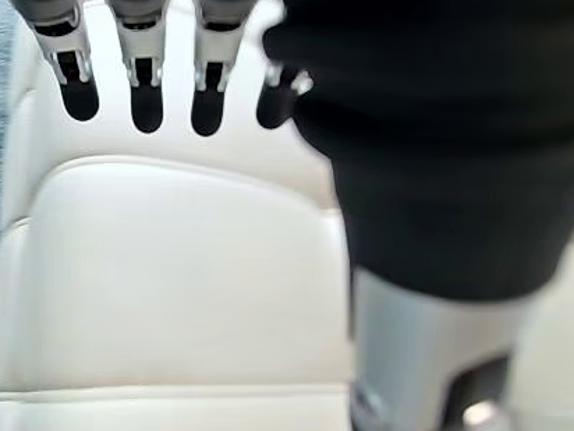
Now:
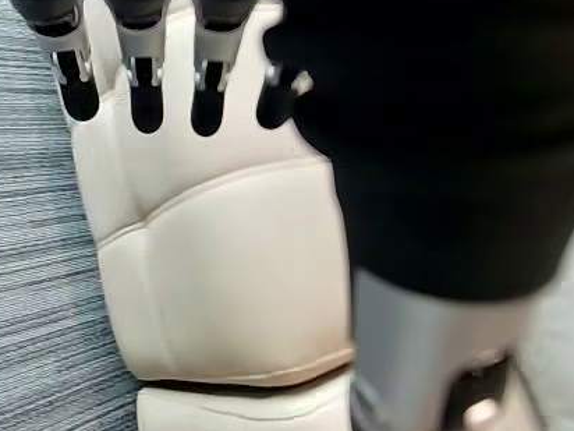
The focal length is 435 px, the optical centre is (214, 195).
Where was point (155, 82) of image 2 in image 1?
on the gripper
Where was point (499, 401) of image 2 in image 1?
on the gripper
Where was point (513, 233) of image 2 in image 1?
on the gripper
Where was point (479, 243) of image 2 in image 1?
on the gripper
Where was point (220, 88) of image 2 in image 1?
on the gripper
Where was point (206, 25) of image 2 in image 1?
on the gripper
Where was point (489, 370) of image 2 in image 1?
on the gripper
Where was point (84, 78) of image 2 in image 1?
on the gripper
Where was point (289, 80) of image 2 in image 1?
on the gripper
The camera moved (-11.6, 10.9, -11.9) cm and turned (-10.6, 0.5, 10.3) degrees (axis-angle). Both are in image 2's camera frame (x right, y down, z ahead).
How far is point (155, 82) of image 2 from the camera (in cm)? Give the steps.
Match in image 1: it moves with the camera, so can't triangulate
Depth: about 18.4 cm
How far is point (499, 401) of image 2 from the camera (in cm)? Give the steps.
Match in image 1: it moves with the camera, so can't triangulate
Depth: about 7.4 cm
